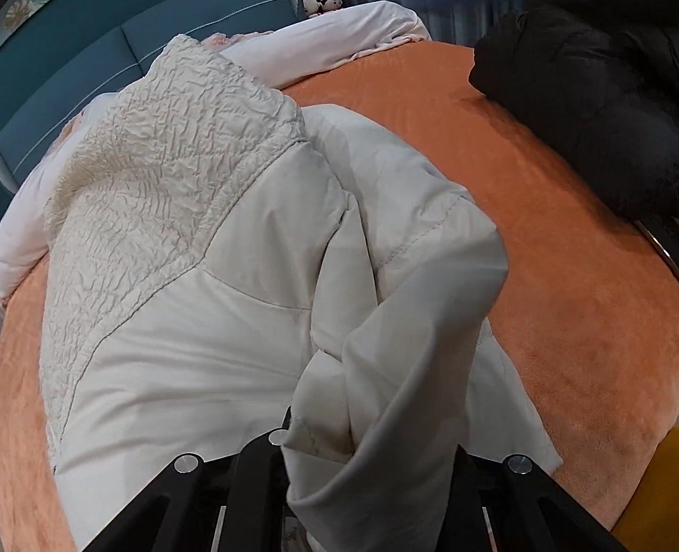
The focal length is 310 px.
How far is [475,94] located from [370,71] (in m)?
0.321

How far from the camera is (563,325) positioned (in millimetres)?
173

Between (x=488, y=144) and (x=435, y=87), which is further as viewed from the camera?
(x=435, y=87)

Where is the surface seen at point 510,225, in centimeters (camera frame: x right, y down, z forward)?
(14.7, -4.7, 23.9)

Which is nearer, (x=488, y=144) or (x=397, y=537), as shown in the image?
(x=397, y=537)

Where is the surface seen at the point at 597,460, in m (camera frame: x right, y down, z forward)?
(0.155, 0.107, 0.112)

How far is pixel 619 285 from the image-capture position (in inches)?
6.88

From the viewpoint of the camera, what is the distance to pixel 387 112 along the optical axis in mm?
447

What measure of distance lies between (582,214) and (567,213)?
0.062 ft

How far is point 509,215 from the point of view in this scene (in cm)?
24.6

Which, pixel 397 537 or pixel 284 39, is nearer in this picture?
pixel 397 537

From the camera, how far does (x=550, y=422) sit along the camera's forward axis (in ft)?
0.456

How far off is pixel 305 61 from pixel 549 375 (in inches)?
34.96

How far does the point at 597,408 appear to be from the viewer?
0.131m

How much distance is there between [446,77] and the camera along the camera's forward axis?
1.731 feet

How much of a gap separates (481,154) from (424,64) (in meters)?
0.491

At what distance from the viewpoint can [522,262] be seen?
8.38 inches

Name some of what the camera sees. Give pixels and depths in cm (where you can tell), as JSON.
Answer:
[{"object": "orange bed", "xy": [556, 227], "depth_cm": 22.5}, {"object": "cream padded jacket", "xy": [195, 286]}, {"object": "black jacket", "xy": [630, 106]}]
